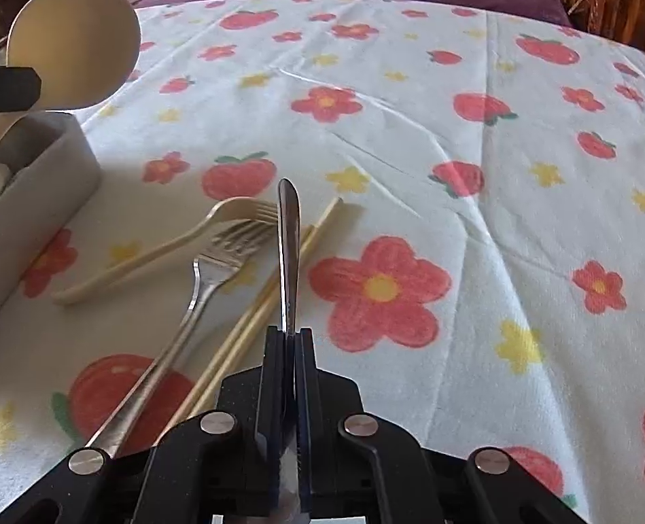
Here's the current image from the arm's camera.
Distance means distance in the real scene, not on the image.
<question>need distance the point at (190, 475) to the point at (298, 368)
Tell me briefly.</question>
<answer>4.3cm</answer>
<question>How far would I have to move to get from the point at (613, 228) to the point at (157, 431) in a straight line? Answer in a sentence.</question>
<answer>It comes to 27.4cm.</answer>
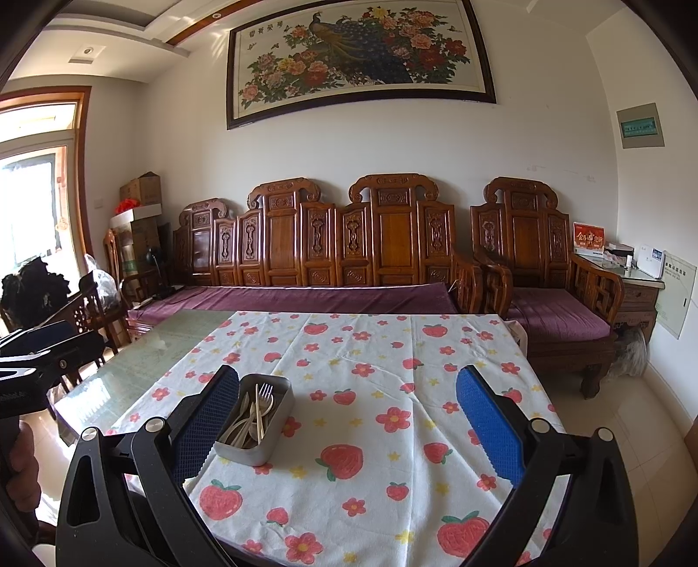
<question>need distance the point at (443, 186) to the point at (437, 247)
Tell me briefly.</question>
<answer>37.3cm</answer>
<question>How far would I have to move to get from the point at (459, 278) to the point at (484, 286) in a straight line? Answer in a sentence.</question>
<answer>It comes to 26.3cm.</answer>
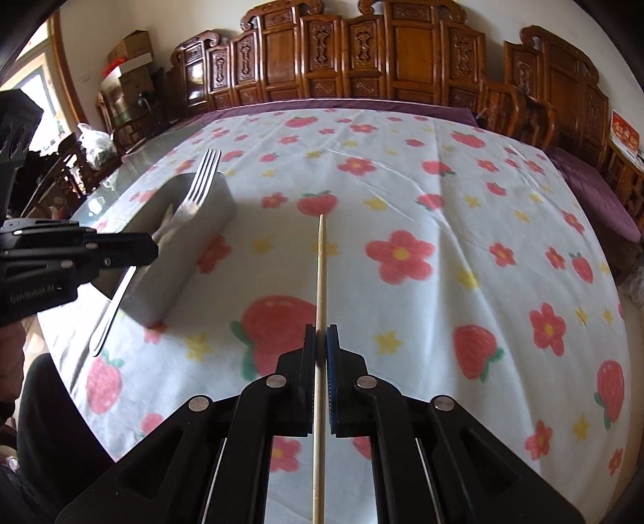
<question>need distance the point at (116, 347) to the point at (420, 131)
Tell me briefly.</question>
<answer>62.4cm</answer>
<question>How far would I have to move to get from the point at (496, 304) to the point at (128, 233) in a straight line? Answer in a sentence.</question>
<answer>It comes to 30.3cm.</answer>
